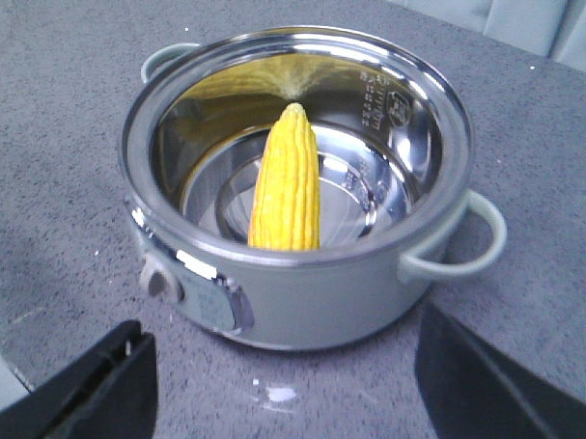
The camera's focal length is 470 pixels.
How far left/right must the TCP travel to sit in line with the pot at (389, 120)? Answer: 0.088 metres to the right.
Current distance from fingertips to the yellow corn at (284, 224)? Answer: 0.208 metres.
vertical gripper-frame offset to the pot at (389, 120)? Answer: 0.012 metres up.
How much reach is still needed along the approach axis to get level with the pot at (389, 120)? Answer: 0.290 metres.
